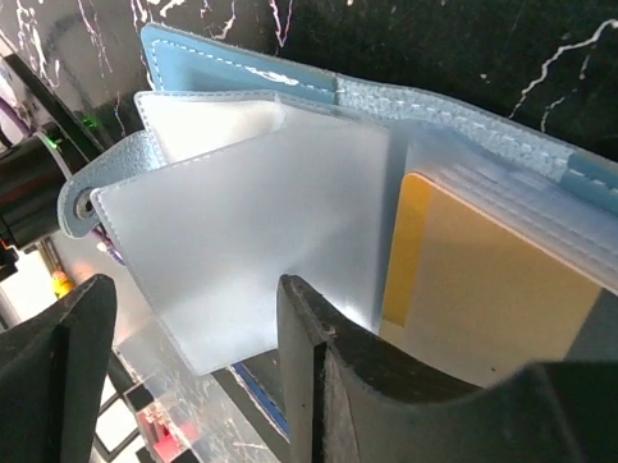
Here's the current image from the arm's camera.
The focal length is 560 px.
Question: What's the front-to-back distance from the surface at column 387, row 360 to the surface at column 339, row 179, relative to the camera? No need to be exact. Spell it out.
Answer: three centimetres

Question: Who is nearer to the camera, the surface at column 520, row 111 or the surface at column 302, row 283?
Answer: the surface at column 520, row 111

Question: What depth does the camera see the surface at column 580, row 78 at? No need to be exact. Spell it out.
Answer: nine centimetres

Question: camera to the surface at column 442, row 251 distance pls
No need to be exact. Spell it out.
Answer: ten centimetres

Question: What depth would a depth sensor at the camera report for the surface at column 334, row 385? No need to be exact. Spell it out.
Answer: eight centimetres

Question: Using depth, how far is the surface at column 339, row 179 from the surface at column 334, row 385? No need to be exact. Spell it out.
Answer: five centimetres

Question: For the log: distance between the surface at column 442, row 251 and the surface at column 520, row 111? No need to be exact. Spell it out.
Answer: three centimetres

